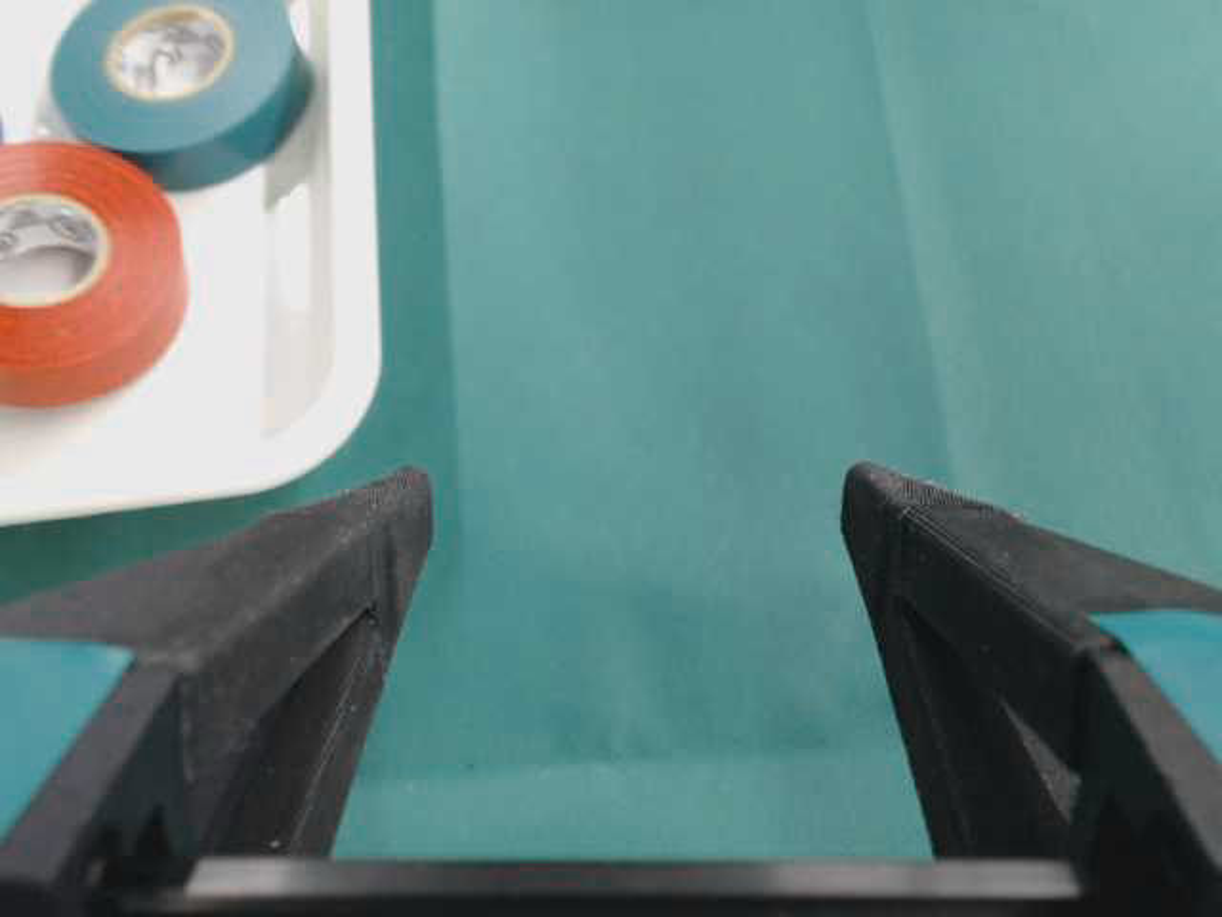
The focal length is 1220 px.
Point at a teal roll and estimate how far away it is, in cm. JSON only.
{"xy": [193, 90], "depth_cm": 34.8}
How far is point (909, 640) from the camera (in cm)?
14.7
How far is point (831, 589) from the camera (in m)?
0.291
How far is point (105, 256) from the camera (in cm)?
32.1
